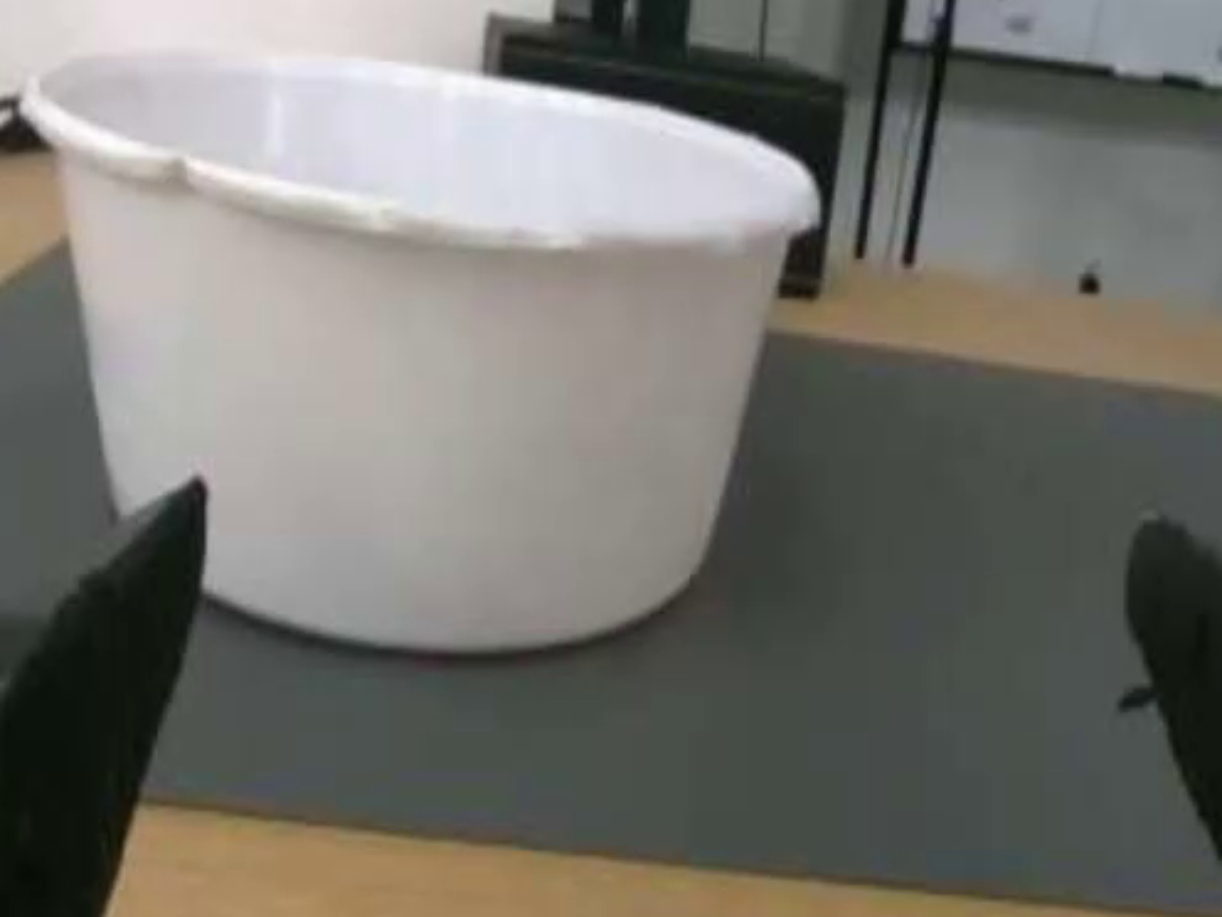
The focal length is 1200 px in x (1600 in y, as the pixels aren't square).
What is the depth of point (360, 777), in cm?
26.7
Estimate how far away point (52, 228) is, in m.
0.61
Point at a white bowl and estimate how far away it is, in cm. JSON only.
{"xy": [444, 316], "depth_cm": 26.4}
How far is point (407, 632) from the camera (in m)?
0.30
